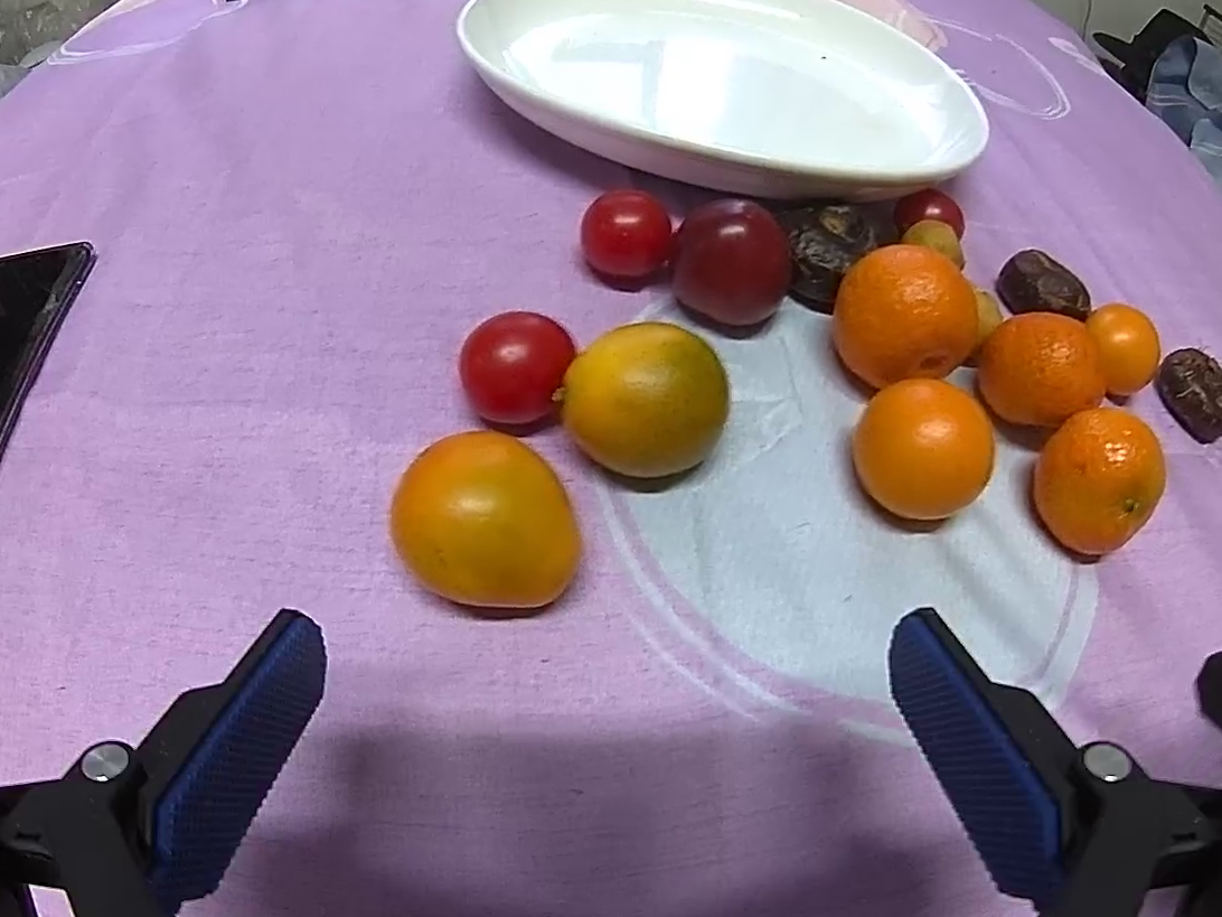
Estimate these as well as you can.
Input: What's the orange-yellow fruit located at column 485, row 521's width?
Output: ~0.039 meters
Input: Can you tell whether the green-orange fruit located at column 645, row 398 is broader than 0.097 meters?
Output: no
Input: Which sits closer to the camera, the green-orange fruit located at column 645, row 398 or the orange-yellow fruit located at column 485, row 521, in this frame?
Output: the orange-yellow fruit
Input: Which is the far one, the empty white oval plate located at column 729, row 76 or the red tomato located at column 516, row 367?
Output: the empty white oval plate
